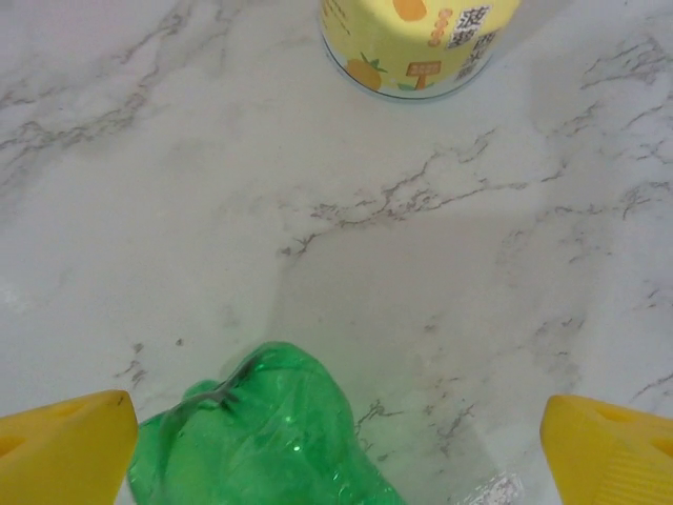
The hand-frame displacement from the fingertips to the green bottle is 20 millimeters to the left, 21 millimeters down and 13 millimeters forward.
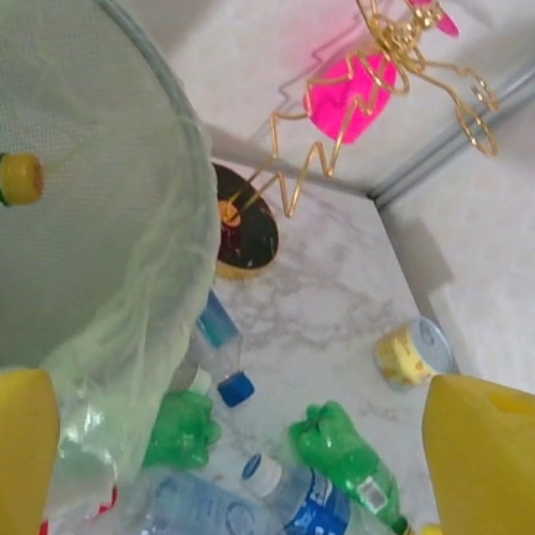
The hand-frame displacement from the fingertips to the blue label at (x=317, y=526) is 62 millimeters to the right, 373 millimeters down and 216 millimeters forward.
